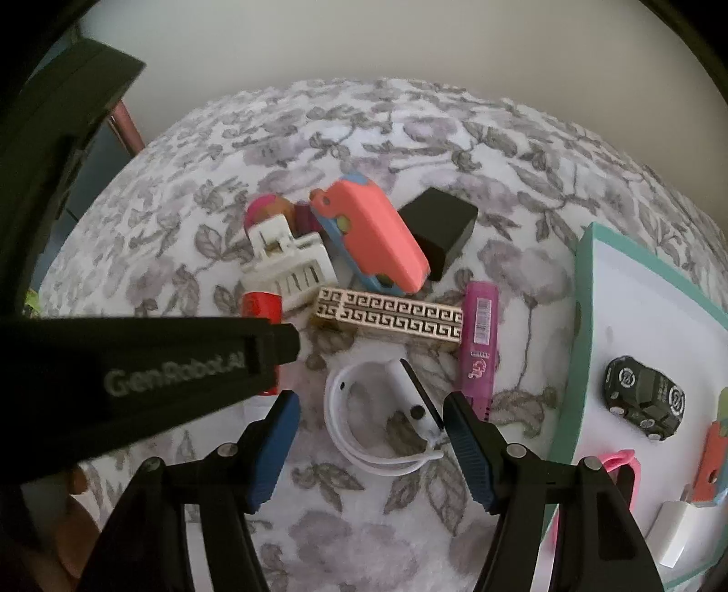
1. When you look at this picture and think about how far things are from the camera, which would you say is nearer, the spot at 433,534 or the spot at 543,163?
spot at 433,534
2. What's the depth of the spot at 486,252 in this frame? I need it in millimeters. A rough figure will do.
170
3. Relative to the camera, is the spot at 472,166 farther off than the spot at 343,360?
yes
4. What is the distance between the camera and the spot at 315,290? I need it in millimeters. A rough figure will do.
161
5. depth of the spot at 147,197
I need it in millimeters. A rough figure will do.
286
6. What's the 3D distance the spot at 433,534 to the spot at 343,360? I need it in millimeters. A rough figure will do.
105
